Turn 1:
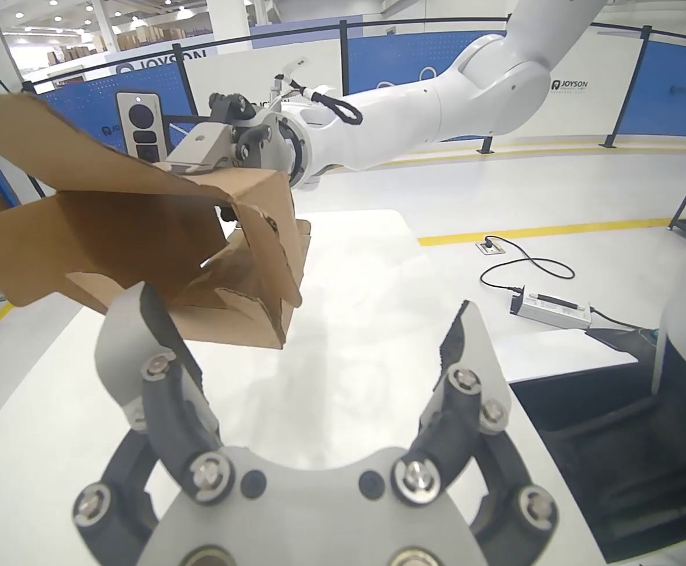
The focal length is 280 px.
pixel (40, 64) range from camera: 272 cm.
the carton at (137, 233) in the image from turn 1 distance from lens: 14 cm.
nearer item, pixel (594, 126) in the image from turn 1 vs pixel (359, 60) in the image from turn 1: Pixel (359, 60) in the image from turn 1.
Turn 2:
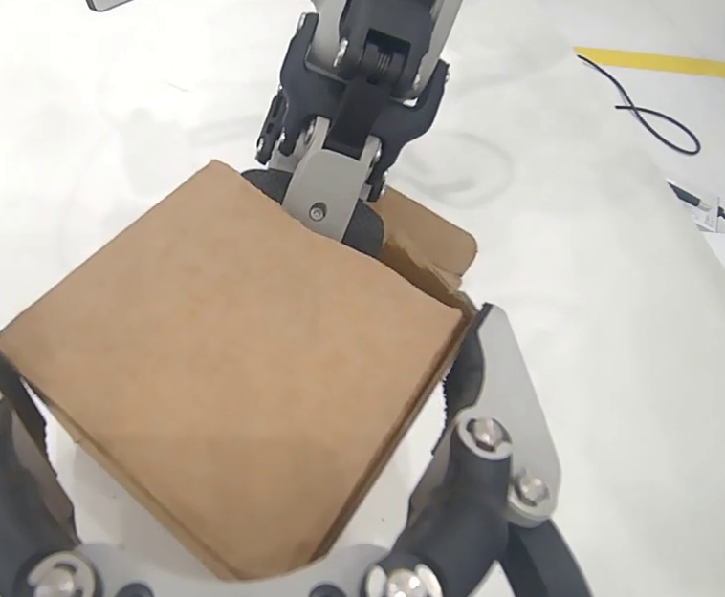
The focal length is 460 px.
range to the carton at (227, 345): 10 cm.
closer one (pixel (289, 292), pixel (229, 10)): Pixel (289, 292).
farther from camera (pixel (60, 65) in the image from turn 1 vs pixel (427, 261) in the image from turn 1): Pixel (60, 65) in the image from turn 1.
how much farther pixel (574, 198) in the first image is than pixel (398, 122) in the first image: 181 cm.
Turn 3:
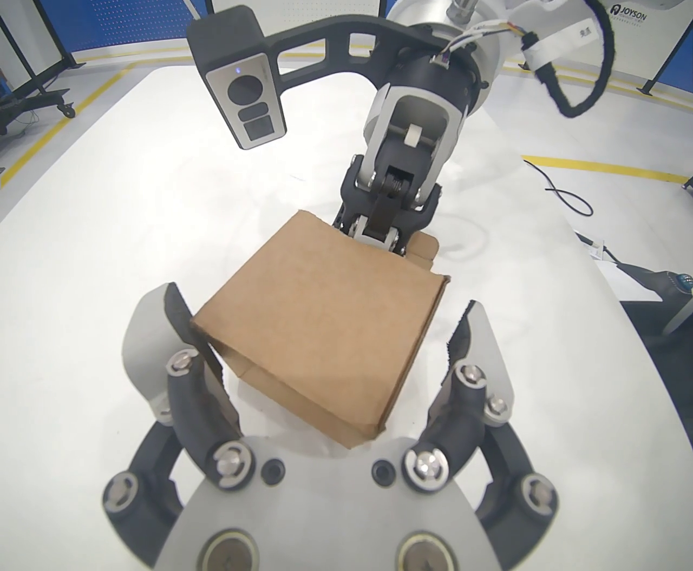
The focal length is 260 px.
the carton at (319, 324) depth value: 10 cm.
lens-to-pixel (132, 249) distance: 22 cm.
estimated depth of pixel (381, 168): 11 cm.
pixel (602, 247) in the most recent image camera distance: 98 cm.
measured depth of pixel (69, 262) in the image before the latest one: 18 cm.
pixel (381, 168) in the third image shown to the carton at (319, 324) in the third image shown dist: 7 cm.
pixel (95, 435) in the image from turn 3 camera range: 14 cm.
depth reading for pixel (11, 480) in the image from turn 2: 6 cm.
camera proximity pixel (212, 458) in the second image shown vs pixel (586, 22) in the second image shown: Pixel (212, 458) in the second image shown.
